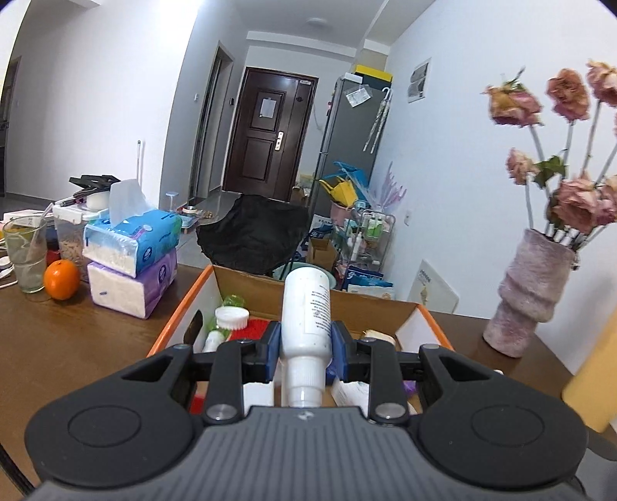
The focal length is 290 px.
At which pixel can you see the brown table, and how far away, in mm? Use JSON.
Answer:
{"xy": [77, 347], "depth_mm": 260}

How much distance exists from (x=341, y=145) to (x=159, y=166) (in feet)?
5.88

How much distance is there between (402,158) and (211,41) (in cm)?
239.7

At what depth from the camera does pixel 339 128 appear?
269.4 centimetres

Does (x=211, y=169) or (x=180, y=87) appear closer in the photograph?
(x=180, y=87)

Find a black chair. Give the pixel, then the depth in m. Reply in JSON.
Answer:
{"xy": [254, 235], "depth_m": 1.661}

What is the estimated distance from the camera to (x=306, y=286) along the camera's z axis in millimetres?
156

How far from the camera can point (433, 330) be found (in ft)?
1.22

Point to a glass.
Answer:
(27, 254)

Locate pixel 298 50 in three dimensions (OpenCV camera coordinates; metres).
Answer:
(-0.137, -3.211, 3.650)

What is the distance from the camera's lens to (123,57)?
1.84 metres

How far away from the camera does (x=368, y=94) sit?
2.54 m

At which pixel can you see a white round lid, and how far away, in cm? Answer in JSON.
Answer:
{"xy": [231, 316], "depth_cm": 32.7}

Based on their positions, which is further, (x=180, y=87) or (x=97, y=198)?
(x=180, y=87)

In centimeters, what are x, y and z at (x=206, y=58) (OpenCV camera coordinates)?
(-109.3, -216.1, 244.9)

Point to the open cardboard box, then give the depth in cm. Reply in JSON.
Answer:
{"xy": [246, 281], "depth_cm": 40.9}

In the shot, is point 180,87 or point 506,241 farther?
point 180,87

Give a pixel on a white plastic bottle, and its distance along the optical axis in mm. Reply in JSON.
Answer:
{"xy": [306, 308], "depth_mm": 144}

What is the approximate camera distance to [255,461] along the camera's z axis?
43mm

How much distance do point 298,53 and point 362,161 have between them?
2471 mm

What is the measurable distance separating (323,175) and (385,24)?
6.217 ft

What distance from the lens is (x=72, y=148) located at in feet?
6.96

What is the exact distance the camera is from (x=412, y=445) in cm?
4.6
